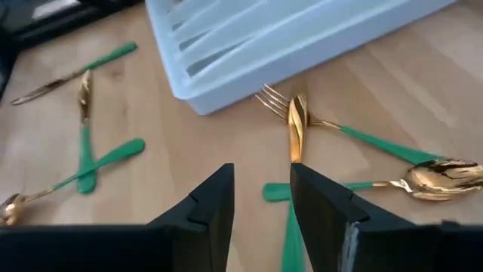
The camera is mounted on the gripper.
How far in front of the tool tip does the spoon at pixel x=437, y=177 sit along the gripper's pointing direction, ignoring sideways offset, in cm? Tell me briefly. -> About 8.2 centimeters along the axis.
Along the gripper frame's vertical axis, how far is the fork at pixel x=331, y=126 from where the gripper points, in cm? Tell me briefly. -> You'd move 2.6 centimeters down.
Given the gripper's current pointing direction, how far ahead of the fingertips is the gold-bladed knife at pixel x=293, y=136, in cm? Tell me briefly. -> 14.2 centimeters.
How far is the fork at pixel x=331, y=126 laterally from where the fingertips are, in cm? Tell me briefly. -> Maybe 8.3 centimeters right.
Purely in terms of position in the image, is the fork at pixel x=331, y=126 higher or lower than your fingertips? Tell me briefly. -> The fork at pixel x=331, y=126 is higher in the image.
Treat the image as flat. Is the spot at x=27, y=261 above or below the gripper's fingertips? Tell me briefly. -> In the image, the spot at x=27, y=261 is below the gripper's fingertips.
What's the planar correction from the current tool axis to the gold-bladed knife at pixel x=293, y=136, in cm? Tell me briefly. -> Move 4.4 centimeters right and 3.5 centimeters down.
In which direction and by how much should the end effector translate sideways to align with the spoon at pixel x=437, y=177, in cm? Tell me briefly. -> Maybe 15.2 centimeters right.
